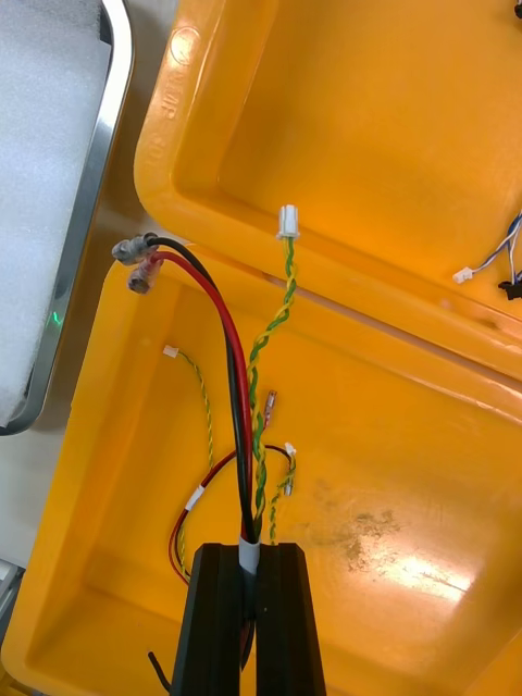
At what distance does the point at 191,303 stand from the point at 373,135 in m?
0.130

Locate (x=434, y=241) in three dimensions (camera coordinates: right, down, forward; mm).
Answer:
(96, -55, 224)

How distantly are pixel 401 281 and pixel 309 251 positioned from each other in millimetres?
54

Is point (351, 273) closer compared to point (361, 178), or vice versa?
point (351, 273)

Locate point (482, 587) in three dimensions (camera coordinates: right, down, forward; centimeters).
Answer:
(15.7, 16.3, 28.8)

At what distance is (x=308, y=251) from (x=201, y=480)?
0.180 m

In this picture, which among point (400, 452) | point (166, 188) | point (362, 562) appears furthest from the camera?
point (362, 562)

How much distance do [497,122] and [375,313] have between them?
0.390 feet

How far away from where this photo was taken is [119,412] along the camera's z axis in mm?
242

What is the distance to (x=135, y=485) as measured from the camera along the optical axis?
29.4cm

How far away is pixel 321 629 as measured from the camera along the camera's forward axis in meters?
0.315

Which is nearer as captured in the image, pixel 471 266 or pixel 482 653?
pixel 471 266

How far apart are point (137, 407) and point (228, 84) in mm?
186

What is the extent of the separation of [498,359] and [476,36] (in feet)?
0.485

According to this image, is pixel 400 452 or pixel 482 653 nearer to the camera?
pixel 400 452

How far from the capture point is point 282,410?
26.3 cm

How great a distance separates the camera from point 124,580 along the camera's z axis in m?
0.323

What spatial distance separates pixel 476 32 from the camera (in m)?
0.193

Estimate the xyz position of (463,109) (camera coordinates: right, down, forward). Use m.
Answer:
(0.101, -0.114, 0.203)

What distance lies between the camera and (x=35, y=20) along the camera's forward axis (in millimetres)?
210

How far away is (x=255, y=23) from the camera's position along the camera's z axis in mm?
189

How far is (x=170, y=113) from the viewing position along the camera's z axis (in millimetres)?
160

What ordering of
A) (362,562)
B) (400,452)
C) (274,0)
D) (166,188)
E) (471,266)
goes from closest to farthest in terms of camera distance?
1. (166,188)
2. (274,0)
3. (471,266)
4. (400,452)
5. (362,562)
